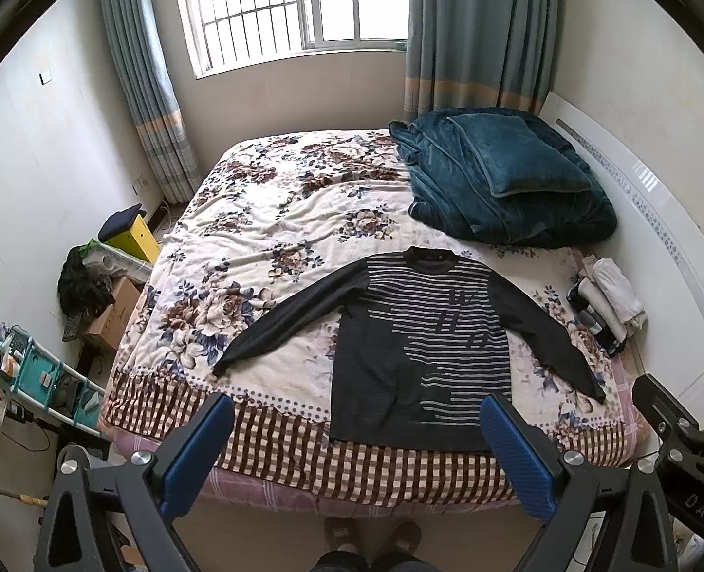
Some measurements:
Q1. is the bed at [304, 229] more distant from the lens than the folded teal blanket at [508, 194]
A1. yes

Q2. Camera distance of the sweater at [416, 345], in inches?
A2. Maybe 28.4 in.

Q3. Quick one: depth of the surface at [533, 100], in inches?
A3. 50.0 in, roughly.

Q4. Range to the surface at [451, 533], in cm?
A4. That's 72.3 cm.

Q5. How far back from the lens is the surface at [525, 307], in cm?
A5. Somewhere near 76.1 cm.

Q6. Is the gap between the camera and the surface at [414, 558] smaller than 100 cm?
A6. yes

